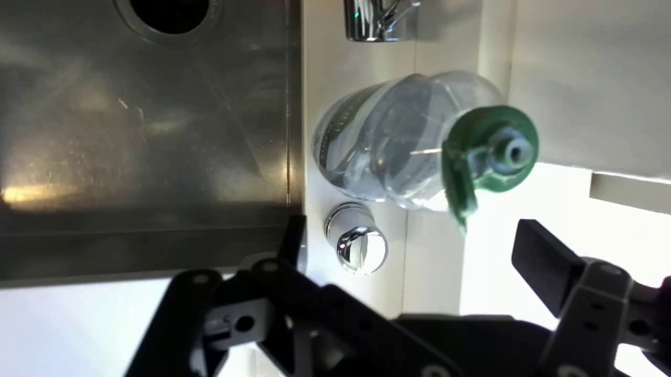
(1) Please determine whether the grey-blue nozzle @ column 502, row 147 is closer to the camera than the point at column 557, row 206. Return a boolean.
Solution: True
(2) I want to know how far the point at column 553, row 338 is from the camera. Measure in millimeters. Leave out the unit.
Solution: 78
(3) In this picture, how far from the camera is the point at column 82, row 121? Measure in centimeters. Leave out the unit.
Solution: 44.5
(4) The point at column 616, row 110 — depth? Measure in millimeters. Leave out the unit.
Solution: 181
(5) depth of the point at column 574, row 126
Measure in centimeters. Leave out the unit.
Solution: 20.3
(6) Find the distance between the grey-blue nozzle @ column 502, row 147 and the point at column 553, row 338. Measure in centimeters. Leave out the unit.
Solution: 5.9
